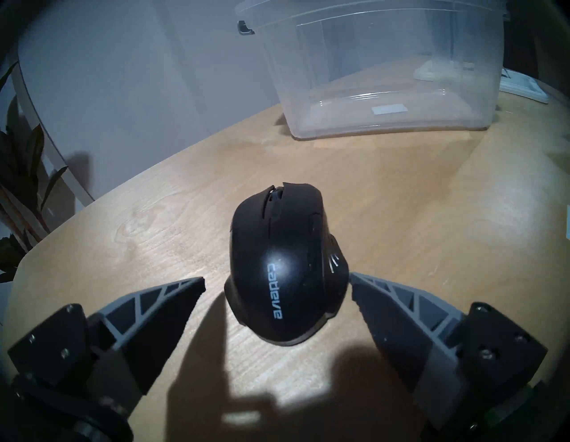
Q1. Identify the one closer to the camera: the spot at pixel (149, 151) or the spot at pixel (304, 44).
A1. the spot at pixel (304, 44)

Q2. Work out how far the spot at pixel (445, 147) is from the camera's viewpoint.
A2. 191 mm

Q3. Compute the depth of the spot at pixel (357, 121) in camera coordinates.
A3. 241 mm

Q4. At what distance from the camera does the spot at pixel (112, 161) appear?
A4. 1081 mm

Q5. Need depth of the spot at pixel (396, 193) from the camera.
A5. 164 mm

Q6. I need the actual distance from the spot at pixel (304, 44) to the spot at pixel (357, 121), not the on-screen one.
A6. 101 mm

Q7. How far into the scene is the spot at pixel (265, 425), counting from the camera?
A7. 80 mm

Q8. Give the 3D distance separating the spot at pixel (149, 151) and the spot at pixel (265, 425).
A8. 1413 mm

